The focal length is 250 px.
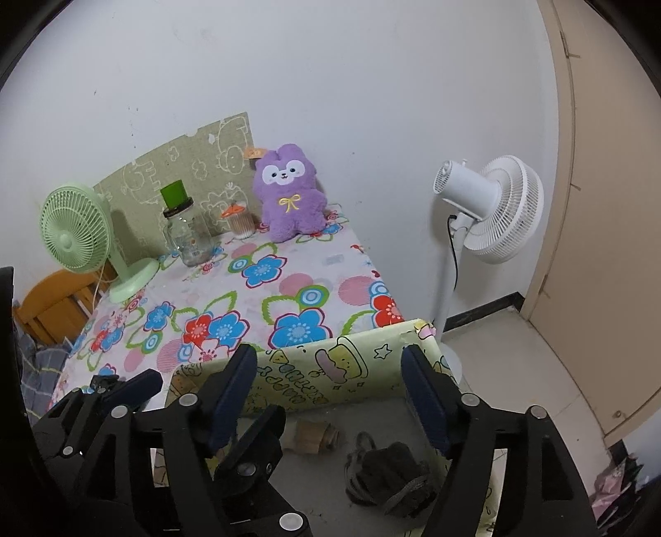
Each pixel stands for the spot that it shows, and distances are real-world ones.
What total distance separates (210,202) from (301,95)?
13.39 inches

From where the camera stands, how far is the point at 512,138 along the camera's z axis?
56.3 cm

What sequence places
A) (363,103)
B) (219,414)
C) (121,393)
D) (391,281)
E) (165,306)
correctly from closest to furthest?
(219,414), (121,393), (165,306), (363,103), (391,281)

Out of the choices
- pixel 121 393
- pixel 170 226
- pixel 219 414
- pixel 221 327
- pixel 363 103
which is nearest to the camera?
pixel 219 414

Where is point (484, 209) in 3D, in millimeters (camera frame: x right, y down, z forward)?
(365, -173, 496)

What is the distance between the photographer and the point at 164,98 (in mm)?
381

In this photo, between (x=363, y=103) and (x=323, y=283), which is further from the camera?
(x=363, y=103)

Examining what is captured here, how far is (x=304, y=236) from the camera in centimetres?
51.0

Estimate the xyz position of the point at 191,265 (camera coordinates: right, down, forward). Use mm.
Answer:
(-303, -40, 504)

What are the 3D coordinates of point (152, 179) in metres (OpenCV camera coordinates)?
(-0.444, -0.262, 0.492)

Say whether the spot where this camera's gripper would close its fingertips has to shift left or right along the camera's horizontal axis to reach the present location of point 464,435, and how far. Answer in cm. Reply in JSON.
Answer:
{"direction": "right", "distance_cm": 3.9}

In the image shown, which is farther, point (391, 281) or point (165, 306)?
point (391, 281)

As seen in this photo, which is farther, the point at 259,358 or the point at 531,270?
the point at 531,270

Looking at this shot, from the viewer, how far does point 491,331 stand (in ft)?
3.354

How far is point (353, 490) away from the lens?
0.483ft

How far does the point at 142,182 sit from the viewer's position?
488 mm

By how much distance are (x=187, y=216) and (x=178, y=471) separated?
513mm

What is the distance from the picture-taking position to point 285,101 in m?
0.463

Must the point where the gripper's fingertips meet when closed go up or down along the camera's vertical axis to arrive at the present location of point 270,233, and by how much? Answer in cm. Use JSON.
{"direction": "up", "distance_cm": 13.8}

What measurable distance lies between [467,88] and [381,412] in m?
0.783

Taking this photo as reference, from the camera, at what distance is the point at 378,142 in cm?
55.5

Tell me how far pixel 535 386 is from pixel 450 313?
0.536 m

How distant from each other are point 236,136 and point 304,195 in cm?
23.4

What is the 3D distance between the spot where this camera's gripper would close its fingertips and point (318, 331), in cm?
17.9

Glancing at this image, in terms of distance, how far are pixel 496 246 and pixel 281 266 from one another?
457 mm

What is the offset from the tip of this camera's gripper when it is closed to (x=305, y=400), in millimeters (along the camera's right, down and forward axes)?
(-20, 59, 65)

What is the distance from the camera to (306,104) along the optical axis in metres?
0.475
